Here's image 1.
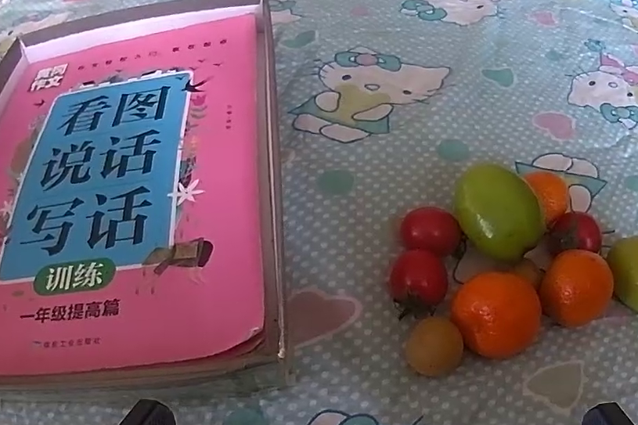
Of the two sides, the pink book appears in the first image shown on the left.
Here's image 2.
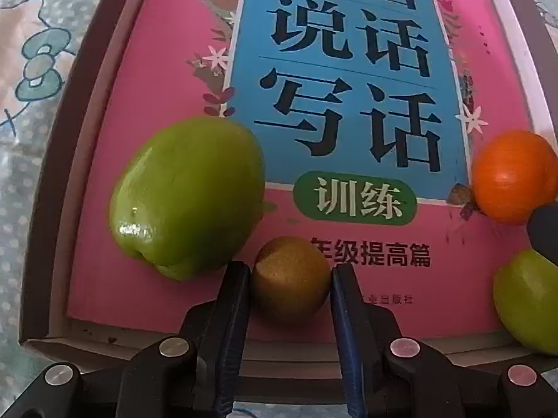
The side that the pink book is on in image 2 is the left.
